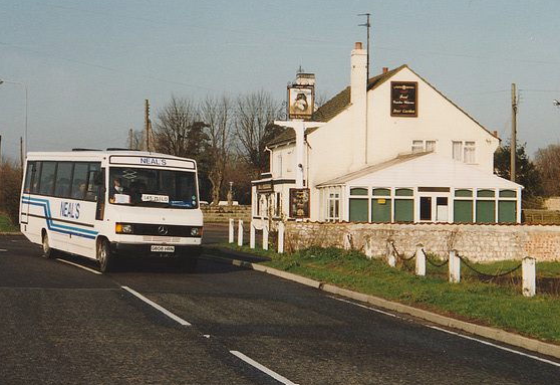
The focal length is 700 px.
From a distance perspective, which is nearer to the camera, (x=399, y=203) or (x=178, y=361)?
(x=178, y=361)

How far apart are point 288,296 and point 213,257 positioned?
9570 millimetres

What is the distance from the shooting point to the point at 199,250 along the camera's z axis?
18.4 metres

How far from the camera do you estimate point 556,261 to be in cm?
3017

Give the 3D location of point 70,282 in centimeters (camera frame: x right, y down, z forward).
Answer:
(-459, 198, 1537)

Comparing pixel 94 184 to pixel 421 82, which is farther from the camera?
pixel 421 82

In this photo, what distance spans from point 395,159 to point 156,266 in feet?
81.2

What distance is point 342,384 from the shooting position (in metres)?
7.35

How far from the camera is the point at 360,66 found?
4293 centimetres

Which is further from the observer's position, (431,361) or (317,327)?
(317,327)

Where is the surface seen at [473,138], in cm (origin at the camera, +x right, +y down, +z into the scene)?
(1199, -337, 4374)

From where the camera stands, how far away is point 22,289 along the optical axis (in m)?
13.9

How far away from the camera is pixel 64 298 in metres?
12.9

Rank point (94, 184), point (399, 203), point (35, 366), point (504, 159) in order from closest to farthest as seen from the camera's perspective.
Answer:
point (35, 366) < point (94, 184) < point (399, 203) < point (504, 159)

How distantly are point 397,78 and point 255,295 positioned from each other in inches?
1213

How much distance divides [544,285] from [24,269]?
1374cm

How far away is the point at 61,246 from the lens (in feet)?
67.0

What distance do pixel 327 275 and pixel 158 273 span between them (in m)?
4.44

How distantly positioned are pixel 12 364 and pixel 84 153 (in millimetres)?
12689

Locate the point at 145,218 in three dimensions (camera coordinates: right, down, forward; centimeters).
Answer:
(-335, 65, 1742)

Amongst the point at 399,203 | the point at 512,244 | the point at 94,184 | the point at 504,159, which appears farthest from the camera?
the point at 504,159

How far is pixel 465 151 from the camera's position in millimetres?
43745

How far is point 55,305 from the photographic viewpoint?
12.0 metres
